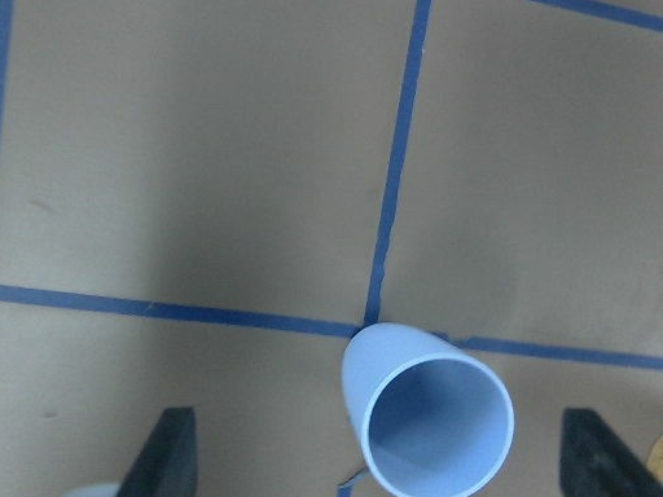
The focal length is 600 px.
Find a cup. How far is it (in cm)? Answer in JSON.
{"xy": [431, 412], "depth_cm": 37.2}
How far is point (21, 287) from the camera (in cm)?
35.4
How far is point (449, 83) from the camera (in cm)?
38.7
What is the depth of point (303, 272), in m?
0.382
